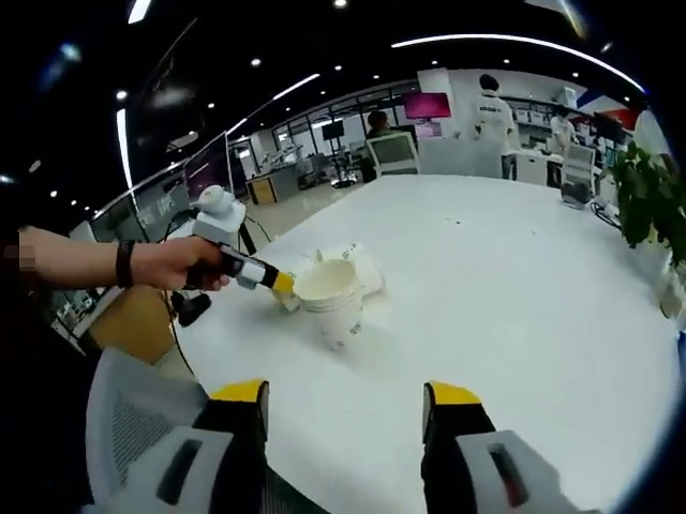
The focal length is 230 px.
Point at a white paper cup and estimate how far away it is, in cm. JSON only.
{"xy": [339, 304], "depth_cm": 22.9}
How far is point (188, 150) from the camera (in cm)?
413.8
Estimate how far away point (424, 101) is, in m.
2.011
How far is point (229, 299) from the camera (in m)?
0.465
